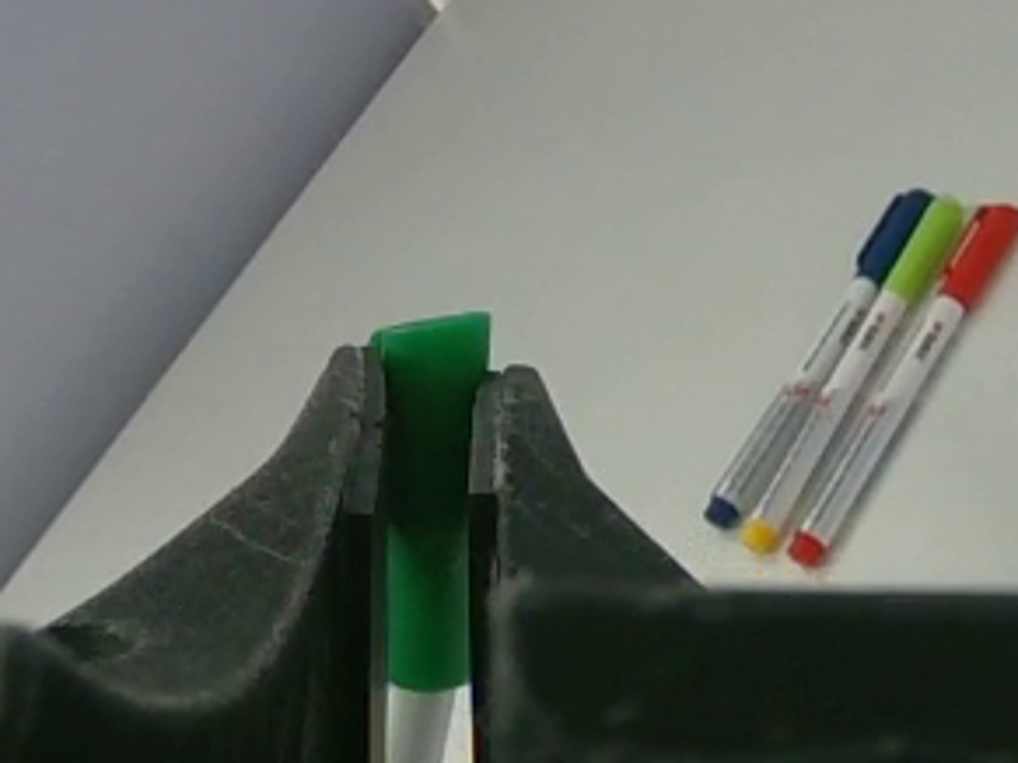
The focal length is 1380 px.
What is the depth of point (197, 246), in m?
0.88
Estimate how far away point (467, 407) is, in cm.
14.3
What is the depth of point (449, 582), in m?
0.14
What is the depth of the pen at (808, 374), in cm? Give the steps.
Real size ≈ 14.0 cm
Edges: (717, 526), (920, 191)
Size in the image = sqrt((920 - 717)^2 + (526 - 191)^2) = 392 px
Distance = focal length * real size / size in the image = 1380 * 14.0 / 392 = 49.3 cm
